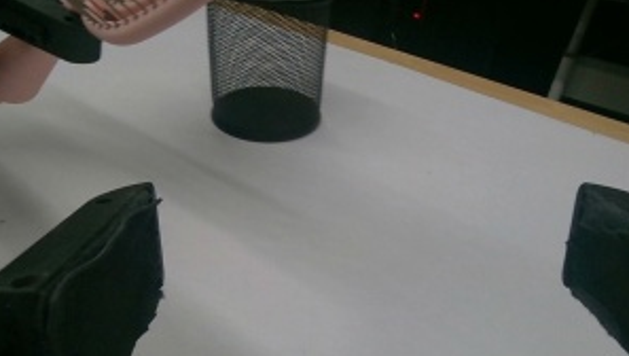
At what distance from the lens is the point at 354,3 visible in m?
1.554

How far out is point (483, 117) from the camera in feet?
1.261

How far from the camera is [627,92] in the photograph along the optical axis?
1481 mm

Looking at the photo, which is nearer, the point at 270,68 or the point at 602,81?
the point at 270,68

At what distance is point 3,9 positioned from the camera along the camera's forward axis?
181mm

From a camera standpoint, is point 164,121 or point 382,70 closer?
point 164,121

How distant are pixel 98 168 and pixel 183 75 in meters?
0.152

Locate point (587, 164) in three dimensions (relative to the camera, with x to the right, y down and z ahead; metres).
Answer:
(0.201, -0.010, 0.333)

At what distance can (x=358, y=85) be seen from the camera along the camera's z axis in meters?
0.420

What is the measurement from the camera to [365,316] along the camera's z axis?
0.669 feet

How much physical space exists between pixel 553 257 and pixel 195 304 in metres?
0.186

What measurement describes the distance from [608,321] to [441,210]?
7.69 inches

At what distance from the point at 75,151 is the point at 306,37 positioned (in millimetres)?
163

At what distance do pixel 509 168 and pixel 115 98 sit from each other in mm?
298

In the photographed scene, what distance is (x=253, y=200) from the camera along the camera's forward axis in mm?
267

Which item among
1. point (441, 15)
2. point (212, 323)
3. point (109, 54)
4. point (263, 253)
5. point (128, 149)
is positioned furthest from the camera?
point (441, 15)

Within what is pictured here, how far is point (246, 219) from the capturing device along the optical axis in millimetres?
253

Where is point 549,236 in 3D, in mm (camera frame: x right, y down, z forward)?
(134, 33, 260)

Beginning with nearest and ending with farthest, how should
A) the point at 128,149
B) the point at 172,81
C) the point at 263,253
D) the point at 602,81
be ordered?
1. the point at 263,253
2. the point at 128,149
3. the point at 172,81
4. the point at 602,81

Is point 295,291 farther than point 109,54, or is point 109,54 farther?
point 109,54

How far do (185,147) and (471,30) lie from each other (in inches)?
63.94

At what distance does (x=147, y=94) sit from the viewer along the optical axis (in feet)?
1.207

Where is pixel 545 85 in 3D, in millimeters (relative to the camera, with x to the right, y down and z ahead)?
(810, -323, 1589)
